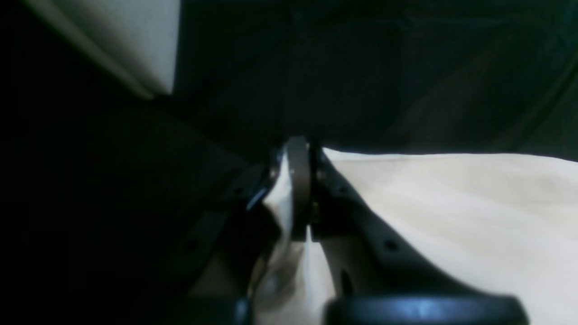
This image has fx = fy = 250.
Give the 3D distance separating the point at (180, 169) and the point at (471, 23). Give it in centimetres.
The actual distance between the point at (180, 169) and the point at (471, 23) is close to 26.0cm.
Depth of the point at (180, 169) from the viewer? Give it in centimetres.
The camera sees the point at (180, 169) at a depth of 17.4cm.
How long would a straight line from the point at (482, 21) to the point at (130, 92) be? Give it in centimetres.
The point at (482, 21) and the point at (130, 92) sit about 28.5cm from each other.
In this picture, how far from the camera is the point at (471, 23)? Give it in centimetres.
Seen from the camera, the point at (471, 23) lies at a depth of 20.2cm.
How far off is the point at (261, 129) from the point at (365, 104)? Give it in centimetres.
distance from the point at (365, 104) to the point at (261, 129) is roughly 8.2cm
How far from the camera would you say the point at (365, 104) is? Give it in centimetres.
The photo places the point at (365, 104) at a depth of 18.8cm.
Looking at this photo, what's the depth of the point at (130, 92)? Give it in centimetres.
The camera is separated from the point at (130, 92) by 17.5cm.
